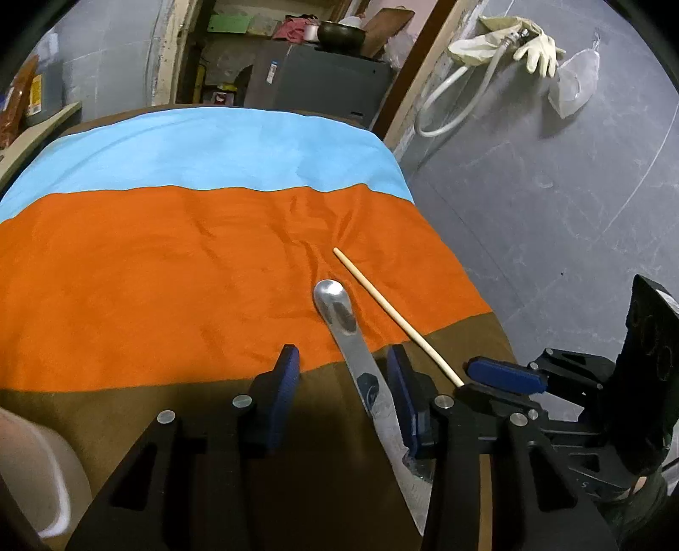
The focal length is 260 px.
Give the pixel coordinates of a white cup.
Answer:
[38,475]

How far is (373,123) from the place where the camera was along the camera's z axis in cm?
102.8

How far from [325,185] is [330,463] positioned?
221 mm

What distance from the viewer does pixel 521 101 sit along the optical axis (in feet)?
1.49

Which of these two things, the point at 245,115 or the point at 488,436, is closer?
the point at 488,436

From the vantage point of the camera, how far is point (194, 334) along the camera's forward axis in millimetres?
113

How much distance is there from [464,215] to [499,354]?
0.66 meters

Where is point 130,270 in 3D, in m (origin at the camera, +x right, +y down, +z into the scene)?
(-0.122, -0.009, 0.115)

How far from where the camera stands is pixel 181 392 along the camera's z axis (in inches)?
3.65

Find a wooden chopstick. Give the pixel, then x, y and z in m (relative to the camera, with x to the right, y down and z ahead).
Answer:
(394, 314), at (0.035, 0.018, 0.165)

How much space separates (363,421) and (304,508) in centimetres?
5.2

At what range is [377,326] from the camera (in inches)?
6.13

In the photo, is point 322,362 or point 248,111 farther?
point 248,111

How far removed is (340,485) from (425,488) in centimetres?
4.6

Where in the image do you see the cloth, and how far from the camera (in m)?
(169, 276), 0.125 m

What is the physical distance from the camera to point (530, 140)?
47.5 cm

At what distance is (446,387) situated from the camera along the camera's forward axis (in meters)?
0.14

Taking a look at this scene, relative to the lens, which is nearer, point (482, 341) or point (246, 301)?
point (246, 301)

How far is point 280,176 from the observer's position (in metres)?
0.22

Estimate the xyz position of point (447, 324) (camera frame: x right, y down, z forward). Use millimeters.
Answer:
(80, 28, 183)

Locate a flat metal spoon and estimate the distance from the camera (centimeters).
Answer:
(339,310), 15.2 centimeters
